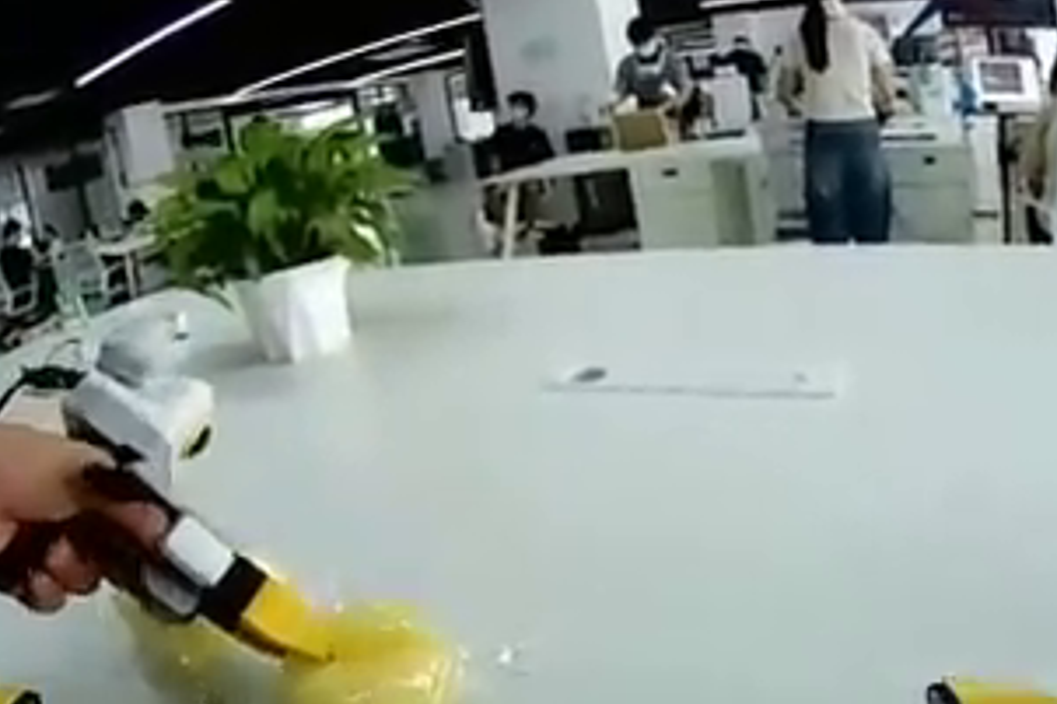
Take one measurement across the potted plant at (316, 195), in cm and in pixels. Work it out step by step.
True span ≈ 29.1 cm
Endpoints: (233, 295), (369, 134)
Span in pixels = √((369 − 233)² + (295 − 134)²) = 211 px
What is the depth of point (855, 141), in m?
2.415
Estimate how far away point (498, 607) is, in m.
0.411
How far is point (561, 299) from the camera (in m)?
1.095
